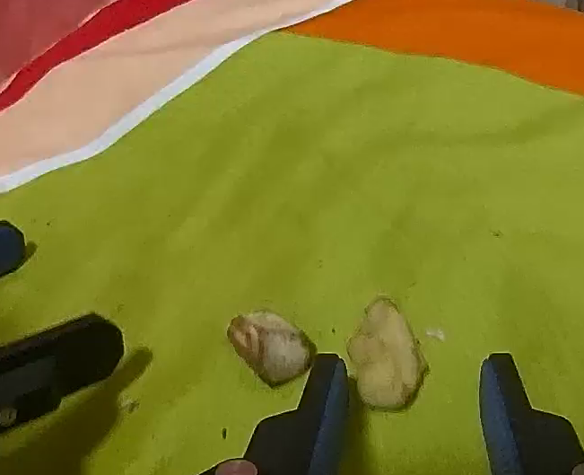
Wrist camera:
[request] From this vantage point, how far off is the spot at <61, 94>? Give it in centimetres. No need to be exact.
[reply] 24 cm
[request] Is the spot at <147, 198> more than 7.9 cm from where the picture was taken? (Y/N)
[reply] Y
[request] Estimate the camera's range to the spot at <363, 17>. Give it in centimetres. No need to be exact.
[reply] 22 cm
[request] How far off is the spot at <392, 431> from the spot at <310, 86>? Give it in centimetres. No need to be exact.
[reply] 13 cm
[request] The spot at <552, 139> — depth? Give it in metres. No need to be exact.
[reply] 0.15 m
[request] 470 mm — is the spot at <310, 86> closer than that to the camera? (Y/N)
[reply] Y
